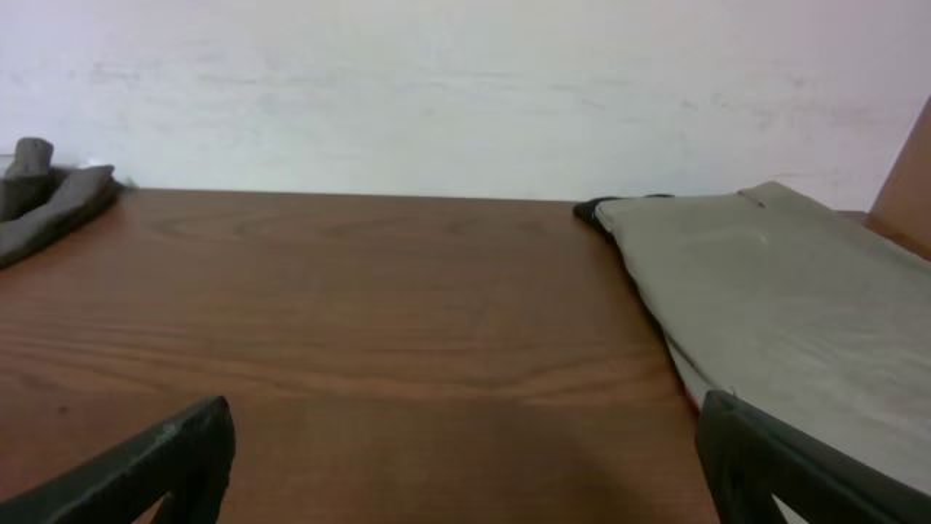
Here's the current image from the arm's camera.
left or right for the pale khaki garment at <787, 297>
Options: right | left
right
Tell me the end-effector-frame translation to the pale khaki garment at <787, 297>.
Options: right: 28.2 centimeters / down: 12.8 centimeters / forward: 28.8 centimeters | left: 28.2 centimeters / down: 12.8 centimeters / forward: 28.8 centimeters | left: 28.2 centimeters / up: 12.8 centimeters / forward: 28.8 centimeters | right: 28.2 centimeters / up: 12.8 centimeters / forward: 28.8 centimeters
right: 28.2 centimeters / down: 12.8 centimeters / forward: 28.8 centimeters
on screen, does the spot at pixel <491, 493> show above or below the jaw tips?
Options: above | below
below
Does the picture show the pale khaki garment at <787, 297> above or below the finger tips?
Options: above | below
above
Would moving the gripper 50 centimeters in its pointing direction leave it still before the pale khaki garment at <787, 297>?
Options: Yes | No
No
